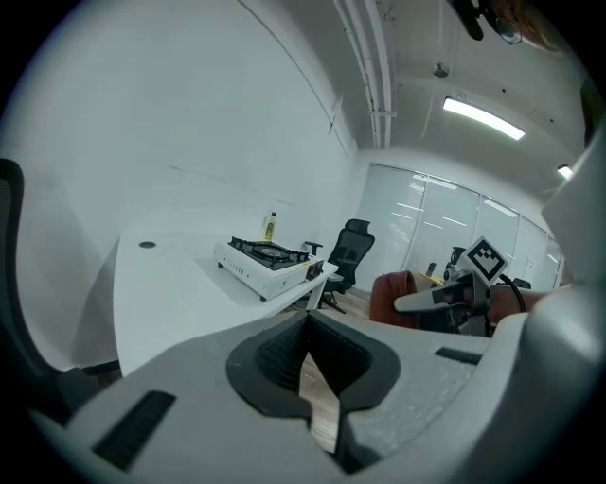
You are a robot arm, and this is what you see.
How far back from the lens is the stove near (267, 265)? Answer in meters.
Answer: about 0.37 m
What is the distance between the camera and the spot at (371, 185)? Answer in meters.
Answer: about 2.53 m
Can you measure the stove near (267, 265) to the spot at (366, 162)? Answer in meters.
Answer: about 3.05 m
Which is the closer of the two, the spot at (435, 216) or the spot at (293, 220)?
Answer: the spot at (293, 220)
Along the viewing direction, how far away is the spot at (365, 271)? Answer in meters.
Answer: about 2.60 m
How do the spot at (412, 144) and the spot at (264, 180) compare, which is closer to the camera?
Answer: the spot at (264, 180)
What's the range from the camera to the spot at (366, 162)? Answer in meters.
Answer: about 2.52 m
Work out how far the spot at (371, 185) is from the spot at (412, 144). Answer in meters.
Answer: about 1.21 m
